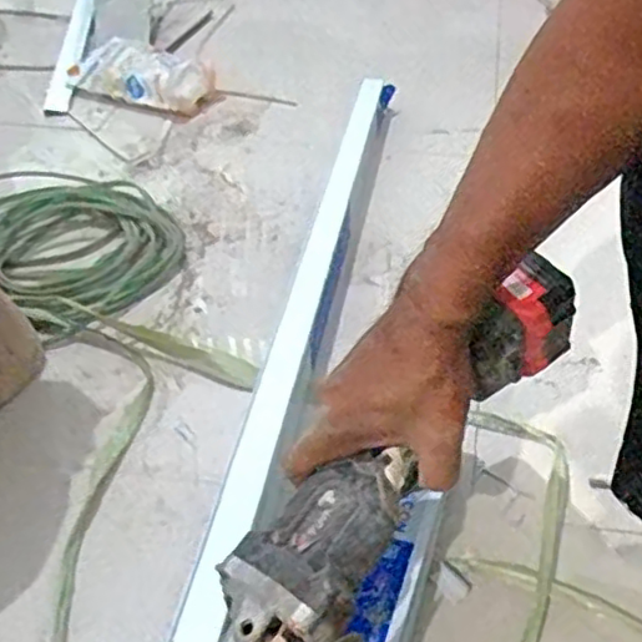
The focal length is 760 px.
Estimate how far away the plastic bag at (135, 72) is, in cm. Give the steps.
Edges: (84, 58), (213, 94)
Real size ≈ 22.0 cm
Size in the image = √((213 − 84)² + (94 − 58)²) = 134 px
Depth = focal length × real size / size in the image = 760 × 22.0 / 134 = 124.8 cm
